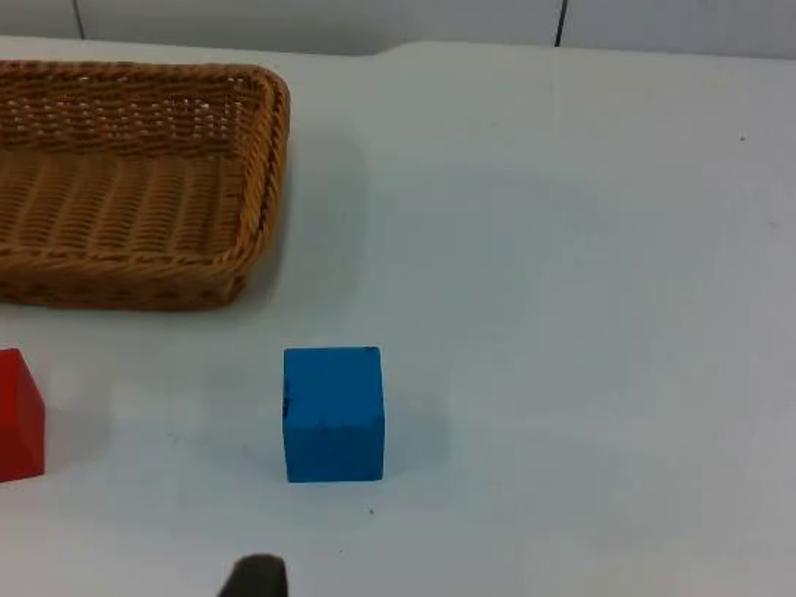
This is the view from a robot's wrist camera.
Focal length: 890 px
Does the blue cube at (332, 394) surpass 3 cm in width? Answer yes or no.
Yes.

